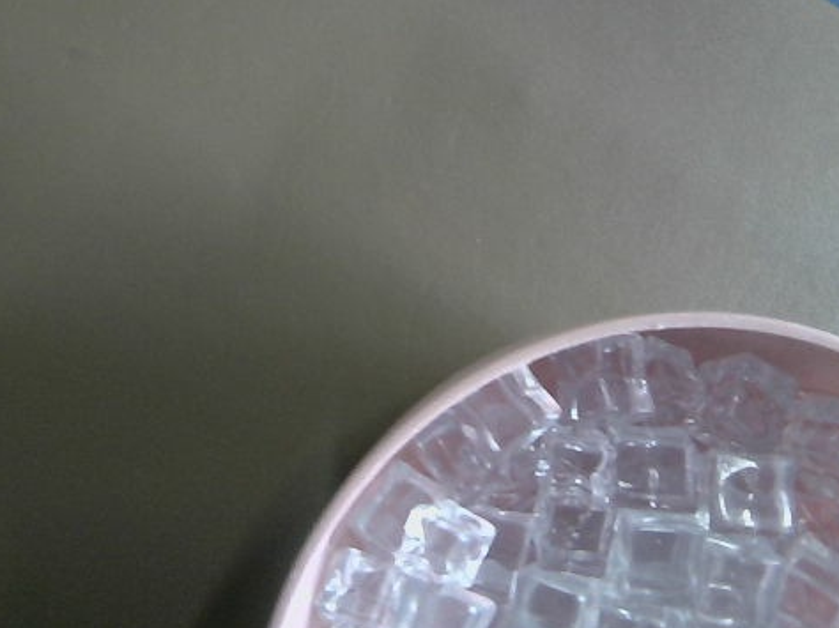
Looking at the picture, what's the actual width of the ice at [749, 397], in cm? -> 2.5 centimeters
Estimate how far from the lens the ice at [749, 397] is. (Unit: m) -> 0.239 meters
